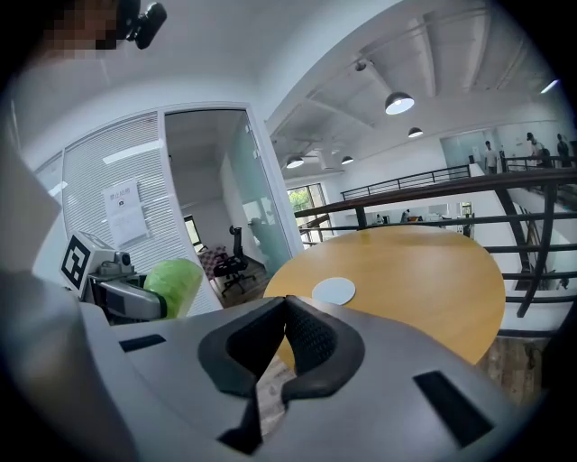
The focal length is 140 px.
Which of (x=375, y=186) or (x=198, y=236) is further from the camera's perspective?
(x=375, y=186)

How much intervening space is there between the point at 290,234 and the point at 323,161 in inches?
147.33

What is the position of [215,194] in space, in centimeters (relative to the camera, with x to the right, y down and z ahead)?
(-221.5, -103.8, 383.2)

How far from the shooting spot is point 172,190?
888mm

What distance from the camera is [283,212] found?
58.42 inches

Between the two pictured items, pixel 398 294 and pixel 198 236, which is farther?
pixel 198 236

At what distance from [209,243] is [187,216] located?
3.429 ft

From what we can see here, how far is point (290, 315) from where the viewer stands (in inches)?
3.73

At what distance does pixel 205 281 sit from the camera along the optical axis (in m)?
1.028

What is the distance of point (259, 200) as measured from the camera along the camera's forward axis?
68.01 inches

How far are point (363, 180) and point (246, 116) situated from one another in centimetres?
625.0

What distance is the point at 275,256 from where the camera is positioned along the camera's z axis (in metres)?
1.873

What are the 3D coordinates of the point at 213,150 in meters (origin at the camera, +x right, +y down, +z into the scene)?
(-2.125, -2.216, 3.272)

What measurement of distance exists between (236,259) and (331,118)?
199.04 inches

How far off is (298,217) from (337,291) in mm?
1260

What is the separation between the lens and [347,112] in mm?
3438

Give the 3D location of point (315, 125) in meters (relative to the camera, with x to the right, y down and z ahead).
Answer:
(0.924, -3.509, 3.979)

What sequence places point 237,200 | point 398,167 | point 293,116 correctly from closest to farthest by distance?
1. point 237,200
2. point 293,116
3. point 398,167

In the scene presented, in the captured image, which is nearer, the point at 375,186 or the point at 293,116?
the point at 293,116

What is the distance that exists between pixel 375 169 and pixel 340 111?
10.576 ft

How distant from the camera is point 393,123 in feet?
12.363

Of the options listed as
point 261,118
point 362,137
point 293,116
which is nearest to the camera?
point 261,118

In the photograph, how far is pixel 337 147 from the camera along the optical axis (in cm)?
522.7
